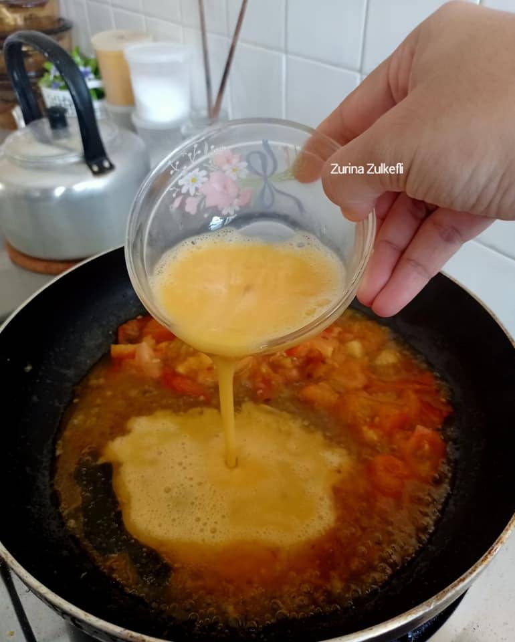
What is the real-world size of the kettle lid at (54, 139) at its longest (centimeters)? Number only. 11.9
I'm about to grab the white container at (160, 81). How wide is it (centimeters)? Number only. 6.7
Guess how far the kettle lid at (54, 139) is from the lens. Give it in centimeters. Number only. 94.7
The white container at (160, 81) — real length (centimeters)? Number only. 9.5
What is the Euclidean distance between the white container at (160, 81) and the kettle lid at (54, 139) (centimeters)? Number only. 16.8
